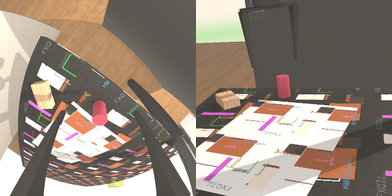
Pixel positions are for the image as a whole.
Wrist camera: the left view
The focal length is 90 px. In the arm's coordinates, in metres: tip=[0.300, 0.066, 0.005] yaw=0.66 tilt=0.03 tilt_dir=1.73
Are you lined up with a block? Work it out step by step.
Block: at (43, 94)
Going straight down, the gripper lands at: (98, 91)
Offset right in the image ≈ -0.107 m
Offset up in the image ≈ 0.003 m
Image right, in the arm's axes = (cos(yaw), sin(yaw)) = (cos(0.66), sin(0.66)) = (0.790, 0.613)
Image up, in the arm's axes = (-sin(yaw), cos(yaw)) = (-0.613, 0.790)
Move = offset right * image right + offset up * image up = -0.107 * (0.790, 0.613) + 0.003 * (-0.613, 0.790) = (-0.086, -0.063) m
New position = tip + move = (0.300, 0.066) + (-0.086, -0.063) = (0.214, 0.003) m
Length of the move = sqrt((-0.086)^2 + (-0.063)^2) = 0.107 m
Lined up (within 0.02 m)? 0.107 >= 0.02, so no
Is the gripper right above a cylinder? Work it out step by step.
Cylinder: at (99, 113)
Going straight down, the gripper lands at: (98, 91)
Offset right in the image ≈ 0.001 m
Offset up in the image ≈ -0.020 m
Image right, in the arm's axes = (cos(yaw), sin(yaw)) = (cos(0.66), sin(0.66)) = (0.790, 0.613)
Image up, in the arm's axes = (-sin(yaw), cos(yaw)) = (-0.613, 0.790)
Move = offset right * image right + offset up * image up = 0.001 * (0.790, 0.613) + (-0.020) * (-0.613, 0.790) = (0.013, -0.015) m
New position = tip + move = (0.300, 0.066) + (0.013, -0.015) = (0.313, 0.051) m
Length of the move = sqrt(0.013^2 + (-0.015)^2) = 0.01985 m
Lined up (within 0.02 m)? 0.01985 < 0.02, so yes
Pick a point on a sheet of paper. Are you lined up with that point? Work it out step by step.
Sheet of paper: at (80, 136)
Going straight down, the gripper lands at: (98, 91)
Offset right in the image ≈ -0.049 m
Offset up in the image ≈ -0.139 m
Image right, in the arm's axes = (cos(yaw), sin(yaw)) = (cos(0.66), sin(0.66)) = (0.790, 0.613)
Image up, in the arm's axes = (-sin(yaw), cos(yaw)) = (-0.613, 0.790)
Move = offset right * image right + offset up * image up = -0.049 * (0.790, 0.613) + (-0.139) * (-0.613, 0.790) = (0.046, -0.140) m
New position = tip + move = (0.300, 0.066) + (0.046, -0.140) = (0.346, -0.074) m
Length of the move = sqrt(0.046^2 + (-0.140)^2) = 0.147 m
Lined up (within 0.02 m)? 0.147 >= 0.02, so no
